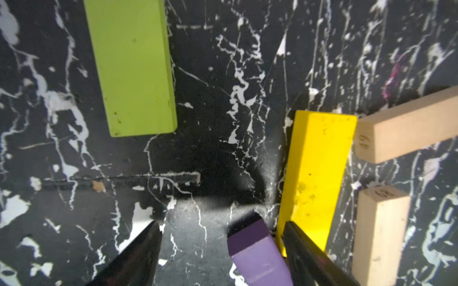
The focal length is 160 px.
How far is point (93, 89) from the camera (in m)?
0.085
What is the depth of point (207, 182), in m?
0.104
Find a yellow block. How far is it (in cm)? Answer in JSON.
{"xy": [322, 138], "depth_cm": 8.8}
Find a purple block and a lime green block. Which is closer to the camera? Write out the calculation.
Purple block: pixel (255, 254), depth ≈ 10.2 cm
Lime green block: pixel (127, 28), depth ≈ 6.8 cm
Comparison: 6.8 < 10.2
Closer to the camera: lime green block
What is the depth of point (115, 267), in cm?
6.3
